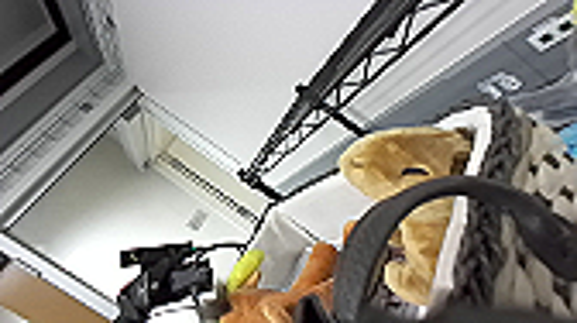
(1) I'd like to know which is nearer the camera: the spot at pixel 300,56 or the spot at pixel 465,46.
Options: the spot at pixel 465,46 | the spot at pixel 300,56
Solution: the spot at pixel 465,46
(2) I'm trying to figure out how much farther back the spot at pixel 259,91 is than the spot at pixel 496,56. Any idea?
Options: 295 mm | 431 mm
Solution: 431 mm
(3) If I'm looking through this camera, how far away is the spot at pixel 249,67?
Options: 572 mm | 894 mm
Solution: 894 mm
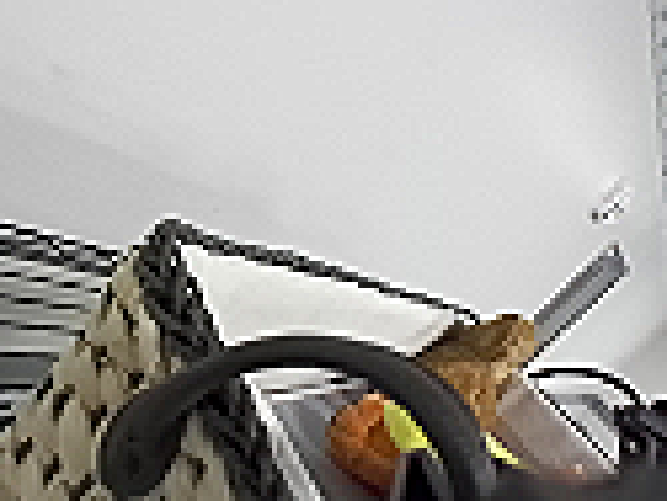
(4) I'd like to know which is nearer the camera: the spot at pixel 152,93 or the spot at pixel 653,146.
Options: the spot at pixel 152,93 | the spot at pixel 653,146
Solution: the spot at pixel 152,93
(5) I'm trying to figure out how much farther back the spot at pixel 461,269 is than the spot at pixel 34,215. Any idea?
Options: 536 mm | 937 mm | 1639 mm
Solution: 536 mm
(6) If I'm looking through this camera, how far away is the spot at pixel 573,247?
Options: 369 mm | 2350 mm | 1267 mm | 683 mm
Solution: 1267 mm
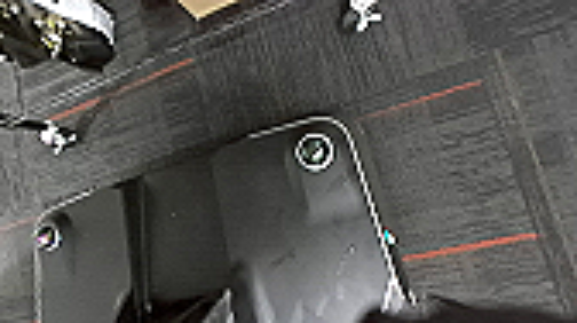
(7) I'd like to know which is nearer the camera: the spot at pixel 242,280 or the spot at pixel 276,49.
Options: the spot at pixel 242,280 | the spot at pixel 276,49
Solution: the spot at pixel 242,280
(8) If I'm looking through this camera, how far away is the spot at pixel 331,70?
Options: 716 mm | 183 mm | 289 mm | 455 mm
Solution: 716 mm
